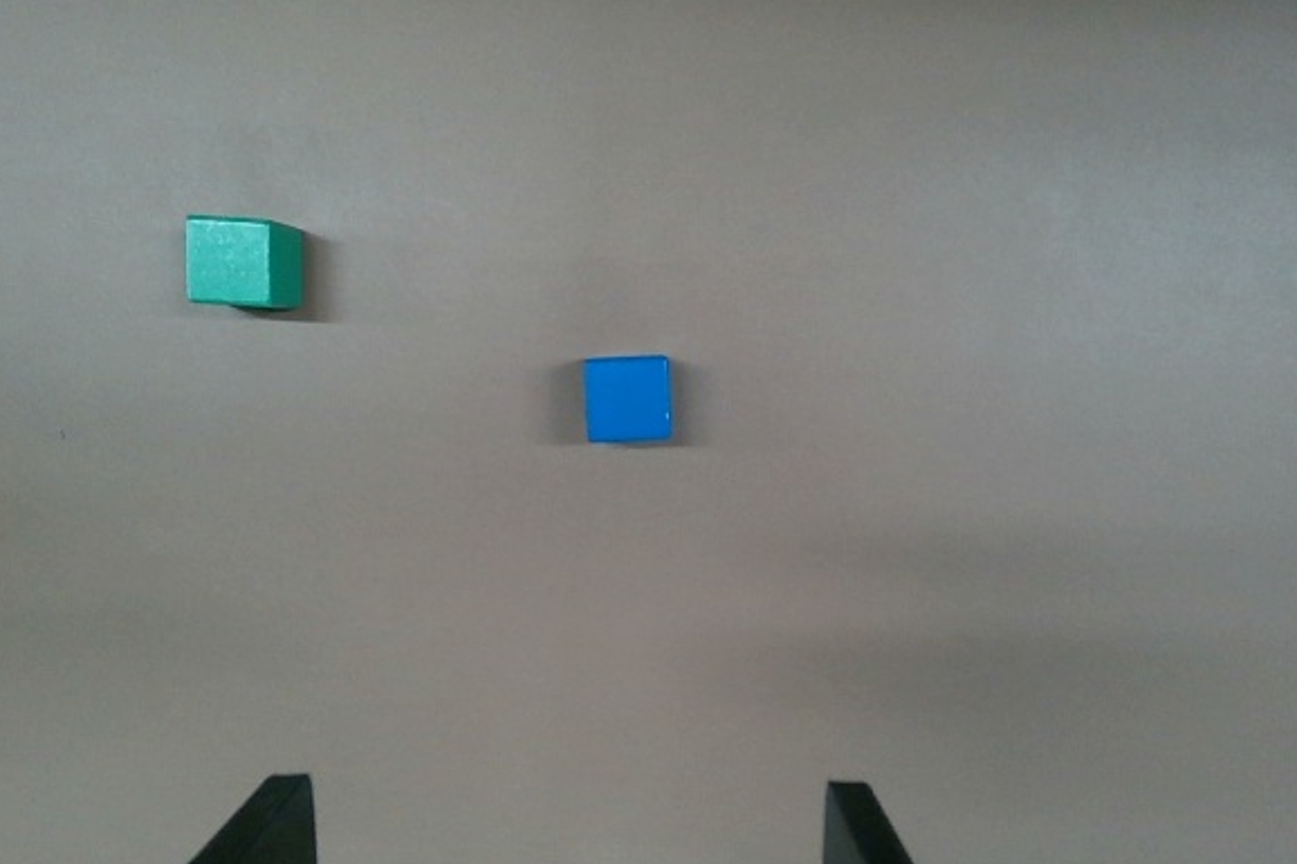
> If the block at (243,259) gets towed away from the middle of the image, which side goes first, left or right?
left
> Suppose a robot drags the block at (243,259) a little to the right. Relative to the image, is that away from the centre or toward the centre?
toward the centre
